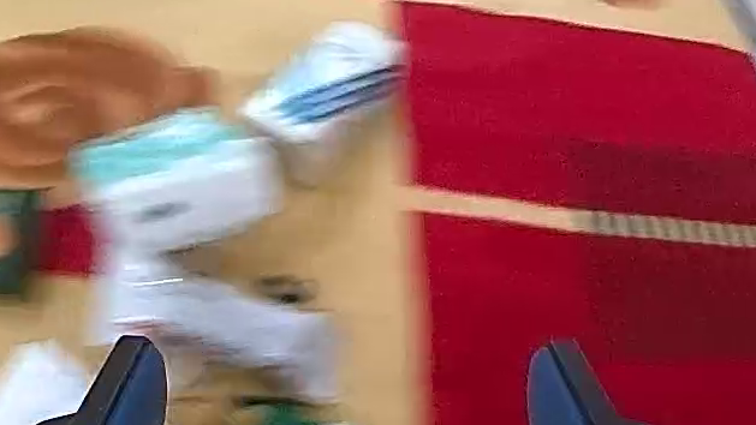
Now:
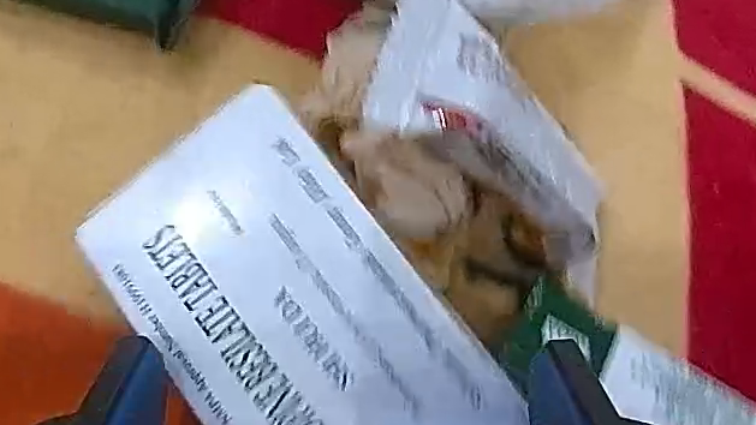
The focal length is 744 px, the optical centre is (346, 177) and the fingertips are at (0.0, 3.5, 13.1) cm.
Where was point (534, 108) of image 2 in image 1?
[224, 300]
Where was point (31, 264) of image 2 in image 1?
out of view
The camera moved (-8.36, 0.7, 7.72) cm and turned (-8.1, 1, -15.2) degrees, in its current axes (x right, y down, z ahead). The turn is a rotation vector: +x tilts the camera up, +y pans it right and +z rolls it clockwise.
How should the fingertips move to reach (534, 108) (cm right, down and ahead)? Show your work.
Match in image 1: (224, 300)
Lens distortion: small
Corrected for the turn = (224, 300) rotated by (8.1, -1, 15.2) degrees = (198, 158)
Shift in x = 198 - 534 = -336 px
Pixels from centre = 198 - 346 = -148 px
Depth = (focal length · move right - pixels from centre · move ahead) / shift = (744 · (-8.36) - (-148) · 7.72) / (-336) = (-6219.84 - (-1142.56)) / (-336) = -5077.28 / (-336) = 15.1 cm
Right of the camera = (x - centre x) · depth / focal length = (534 - 346) · 15.1 / 744 = 3.8 cm
Down from the camera = (y - centre y) · depth / focal length = (108 - 177) · 15.1 / 744 = -1.4 cm
Offset = (right, down, depth) - fingertips = (3.8, -1.4, 15.1) - (0.0, 3.5, 13.1) = (3.8, -4.9, 2.0) cm
Would the fingertips close on that exact spot? no
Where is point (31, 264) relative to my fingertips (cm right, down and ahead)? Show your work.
Match in image 1: out of view, so can't triangulate
Depth by eye ≈ 13.7 cm
Right of the camera ≈ -6.2 cm
Down from the camera ≈ 1.7 cm
Offset = (right, down, depth) - fingertips = (-6.2, 1.7, 13.7) - (0.0, 3.5, 13.1) = (-6.2, -1.8, 0.6) cm
Would the fingertips close on that exact spot? no
